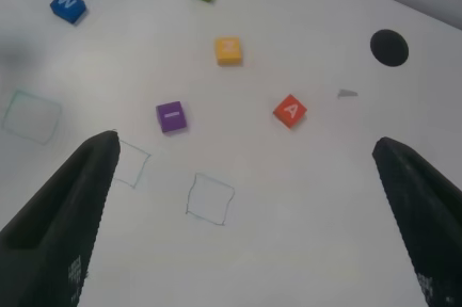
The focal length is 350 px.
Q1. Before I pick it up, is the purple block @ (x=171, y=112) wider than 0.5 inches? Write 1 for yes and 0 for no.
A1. 1

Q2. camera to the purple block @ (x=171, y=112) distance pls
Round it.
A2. 0.41 meters

